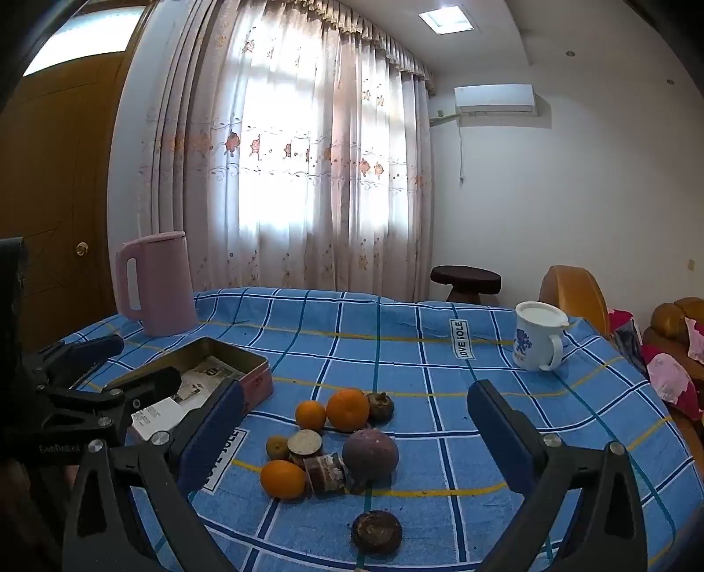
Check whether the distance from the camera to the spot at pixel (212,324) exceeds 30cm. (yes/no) yes
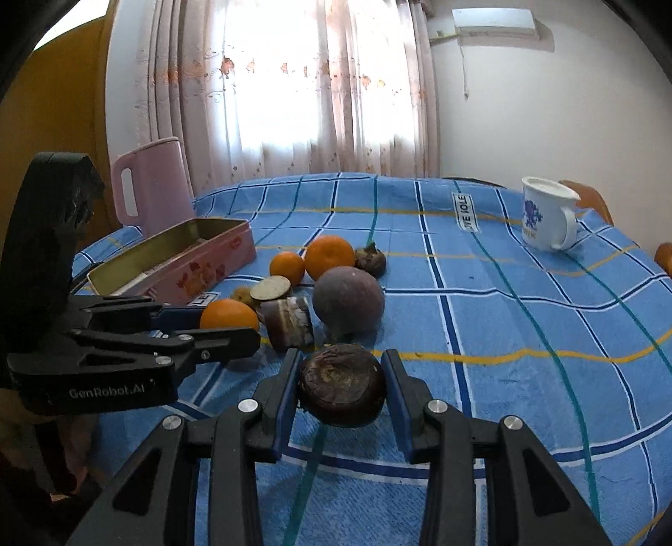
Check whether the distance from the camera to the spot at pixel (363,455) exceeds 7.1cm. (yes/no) yes
